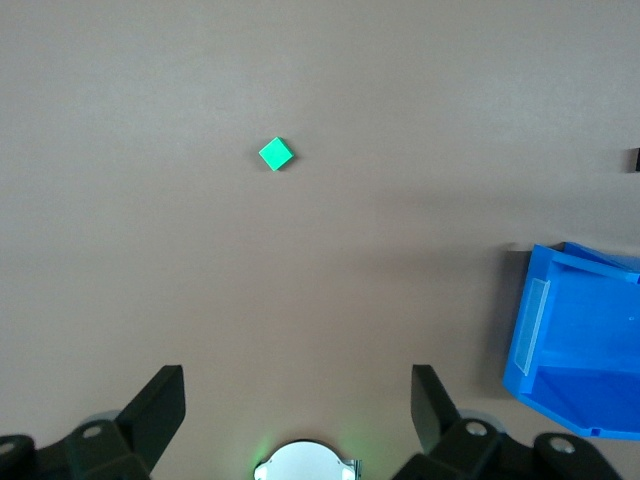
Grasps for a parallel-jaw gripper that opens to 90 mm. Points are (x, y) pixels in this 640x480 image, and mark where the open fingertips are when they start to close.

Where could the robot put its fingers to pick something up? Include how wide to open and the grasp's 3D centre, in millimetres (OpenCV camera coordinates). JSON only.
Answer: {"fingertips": [[262, 165], [293, 141]], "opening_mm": 58, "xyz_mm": [-67, -135, 577]}

